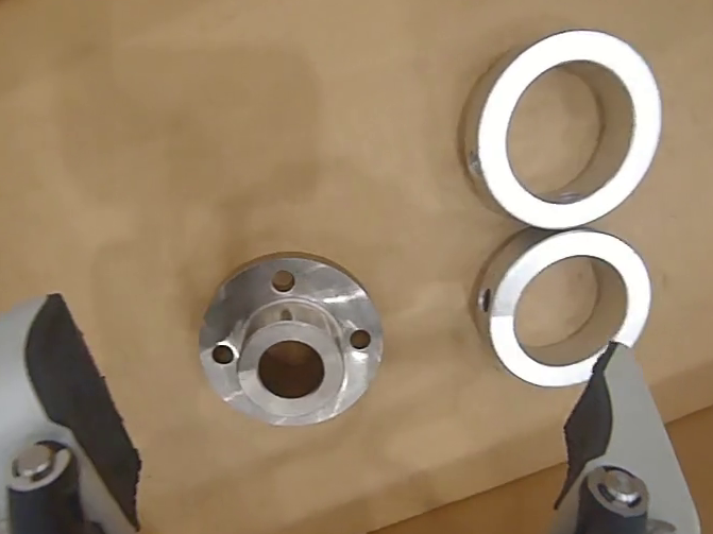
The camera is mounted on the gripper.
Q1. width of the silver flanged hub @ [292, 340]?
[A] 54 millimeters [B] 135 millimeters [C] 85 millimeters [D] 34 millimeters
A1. [A]

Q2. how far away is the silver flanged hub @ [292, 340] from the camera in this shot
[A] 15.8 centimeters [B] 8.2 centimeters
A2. [A]

